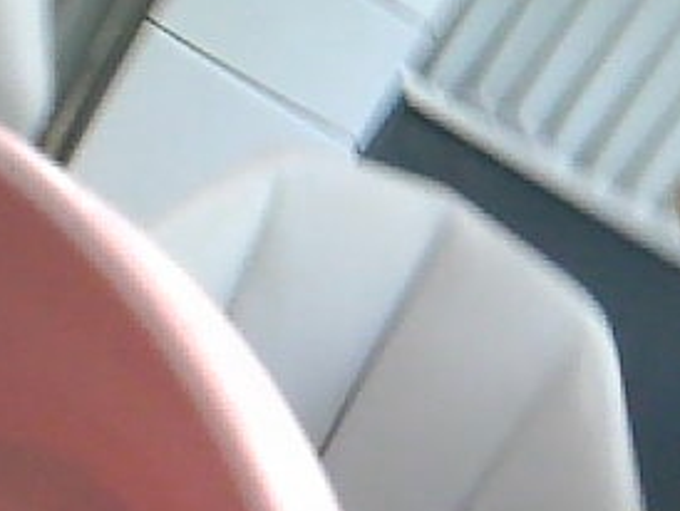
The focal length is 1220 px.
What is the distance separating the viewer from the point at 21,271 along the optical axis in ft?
0.42

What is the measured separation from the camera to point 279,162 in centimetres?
100.4

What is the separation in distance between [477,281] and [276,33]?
6.612 feet

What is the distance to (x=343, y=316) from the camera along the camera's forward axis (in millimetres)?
1004

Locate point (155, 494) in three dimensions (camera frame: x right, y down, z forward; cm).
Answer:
(-2.1, 2.7, 13.7)

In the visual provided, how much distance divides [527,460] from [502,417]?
1.67 inches

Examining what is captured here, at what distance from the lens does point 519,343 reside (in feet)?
3.26

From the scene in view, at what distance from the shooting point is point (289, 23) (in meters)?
2.93

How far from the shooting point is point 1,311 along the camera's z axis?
0.13 metres

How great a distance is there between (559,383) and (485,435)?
0.07 metres

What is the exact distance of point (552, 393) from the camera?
3.189 feet

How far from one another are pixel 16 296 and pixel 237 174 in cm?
85.5

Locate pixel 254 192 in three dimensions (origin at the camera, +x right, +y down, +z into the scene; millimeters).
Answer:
(-68, -50, 976)

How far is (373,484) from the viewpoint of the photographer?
0.99 m

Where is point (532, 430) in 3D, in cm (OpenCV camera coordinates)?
(15.2, 13.9, 96.3)

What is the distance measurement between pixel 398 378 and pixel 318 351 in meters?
0.07

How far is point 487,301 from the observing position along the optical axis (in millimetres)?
1008
